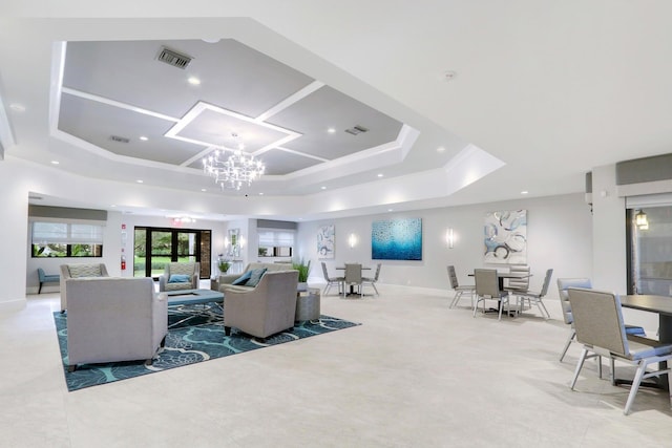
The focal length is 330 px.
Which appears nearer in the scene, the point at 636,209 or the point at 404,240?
the point at 636,209

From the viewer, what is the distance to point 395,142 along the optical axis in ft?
23.7

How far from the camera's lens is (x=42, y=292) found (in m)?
9.70

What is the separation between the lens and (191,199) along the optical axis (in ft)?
36.4

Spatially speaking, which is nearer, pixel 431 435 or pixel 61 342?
pixel 431 435

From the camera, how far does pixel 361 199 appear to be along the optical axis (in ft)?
33.4

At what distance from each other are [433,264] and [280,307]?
638 cm

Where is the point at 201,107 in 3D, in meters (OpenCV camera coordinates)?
(-2.15, -1.85, 5.29)

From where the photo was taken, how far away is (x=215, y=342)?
15.0 feet

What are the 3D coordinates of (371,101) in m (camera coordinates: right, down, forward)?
(0.35, -1.21, 3.29)

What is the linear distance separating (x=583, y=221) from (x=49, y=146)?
435 inches

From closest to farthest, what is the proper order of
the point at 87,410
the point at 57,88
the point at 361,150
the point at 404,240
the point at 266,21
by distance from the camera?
the point at 266,21 < the point at 87,410 < the point at 57,88 < the point at 361,150 < the point at 404,240

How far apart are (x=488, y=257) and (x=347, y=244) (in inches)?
205

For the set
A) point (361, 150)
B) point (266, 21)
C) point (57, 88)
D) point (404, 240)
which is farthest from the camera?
point (404, 240)

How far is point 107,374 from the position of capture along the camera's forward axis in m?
3.42

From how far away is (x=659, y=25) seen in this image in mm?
2057

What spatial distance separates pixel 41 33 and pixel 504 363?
17.7ft

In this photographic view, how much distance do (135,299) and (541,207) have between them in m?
8.46

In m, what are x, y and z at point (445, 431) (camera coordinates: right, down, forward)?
(0.79, 1.50, 2.39)

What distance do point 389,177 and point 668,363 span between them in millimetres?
6878

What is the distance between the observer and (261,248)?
44.5 ft

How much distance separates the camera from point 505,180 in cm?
640

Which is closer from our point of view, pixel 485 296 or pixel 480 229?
pixel 485 296
